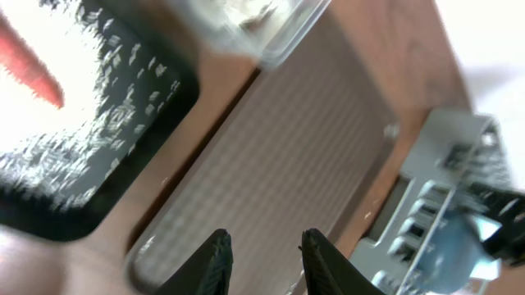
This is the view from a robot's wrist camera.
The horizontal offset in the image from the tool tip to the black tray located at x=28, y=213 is 19.8cm left.
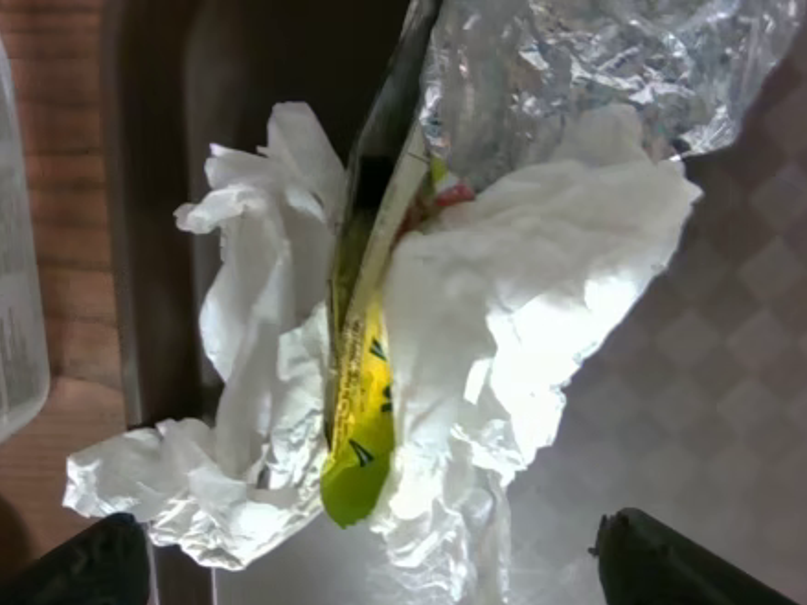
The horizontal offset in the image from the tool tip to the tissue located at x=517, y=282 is 2.7cm right.
